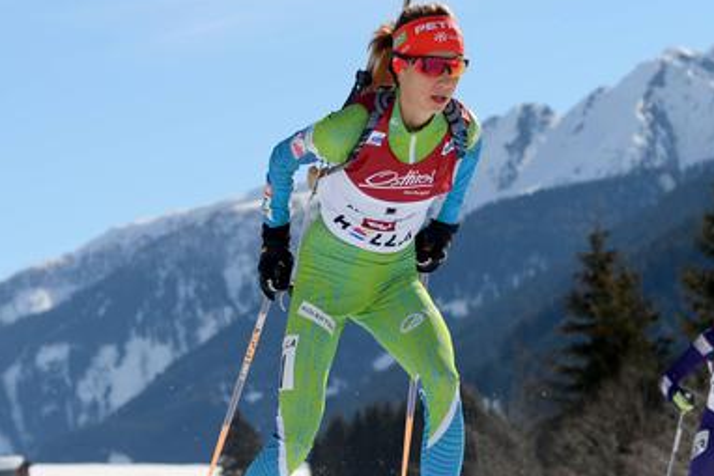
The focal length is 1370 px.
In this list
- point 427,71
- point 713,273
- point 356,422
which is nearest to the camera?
point 427,71

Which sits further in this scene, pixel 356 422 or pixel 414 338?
pixel 356 422

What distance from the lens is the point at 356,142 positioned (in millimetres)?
5673

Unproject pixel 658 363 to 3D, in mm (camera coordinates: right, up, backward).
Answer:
(7971, -3304, -35701)

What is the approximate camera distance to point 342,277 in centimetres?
580

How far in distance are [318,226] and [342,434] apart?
66434 millimetres

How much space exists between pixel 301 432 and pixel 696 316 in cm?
2659

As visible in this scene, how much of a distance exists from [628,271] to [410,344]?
105 ft

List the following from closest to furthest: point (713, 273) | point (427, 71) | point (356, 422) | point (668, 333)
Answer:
point (427, 71) < point (713, 273) < point (668, 333) < point (356, 422)

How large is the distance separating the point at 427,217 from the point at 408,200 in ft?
1.13

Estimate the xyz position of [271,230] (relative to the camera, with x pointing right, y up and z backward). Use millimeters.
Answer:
(-364, 31, -5917)

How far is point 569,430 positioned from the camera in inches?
1349

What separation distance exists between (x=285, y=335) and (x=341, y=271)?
37cm

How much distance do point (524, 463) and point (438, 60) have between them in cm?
3021

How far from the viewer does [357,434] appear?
228 ft

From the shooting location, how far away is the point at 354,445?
6881 cm

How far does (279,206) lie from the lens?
19.5ft

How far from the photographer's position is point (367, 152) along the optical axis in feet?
18.6

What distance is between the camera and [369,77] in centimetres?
597

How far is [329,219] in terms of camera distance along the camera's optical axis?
5774 millimetres

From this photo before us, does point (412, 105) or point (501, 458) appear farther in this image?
point (501, 458)

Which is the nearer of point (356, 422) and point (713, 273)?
point (713, 273)

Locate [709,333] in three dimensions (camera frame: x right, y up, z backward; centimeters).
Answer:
(286, -77, -1094)
